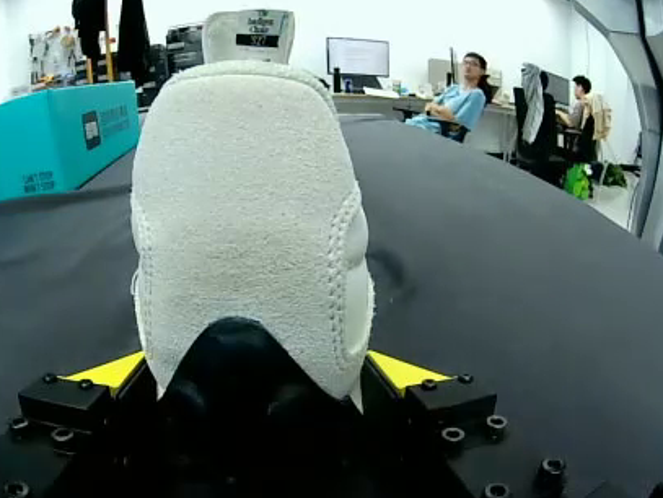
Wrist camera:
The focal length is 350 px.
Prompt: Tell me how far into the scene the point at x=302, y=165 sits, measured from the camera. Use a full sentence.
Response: The z-distance from the camera to the point at x=302, y=165 is 7.5 cm.

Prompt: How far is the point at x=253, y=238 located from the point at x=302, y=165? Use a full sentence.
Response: The distance from the point at x=253, y=238 to the point at x=302, y=165 is 2.0 cm.

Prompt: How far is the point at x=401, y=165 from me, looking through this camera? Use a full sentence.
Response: The depth of the point at x=401, y=165 is 46.5 cm.

